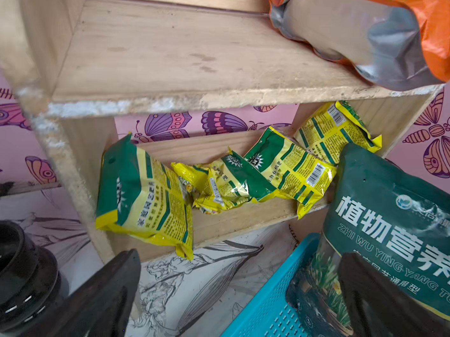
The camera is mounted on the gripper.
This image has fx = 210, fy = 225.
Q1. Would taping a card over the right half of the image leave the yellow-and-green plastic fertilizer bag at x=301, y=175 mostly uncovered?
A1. no

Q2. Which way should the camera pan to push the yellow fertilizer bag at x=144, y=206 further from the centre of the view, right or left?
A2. right

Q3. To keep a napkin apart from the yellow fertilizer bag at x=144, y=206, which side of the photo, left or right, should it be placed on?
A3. right

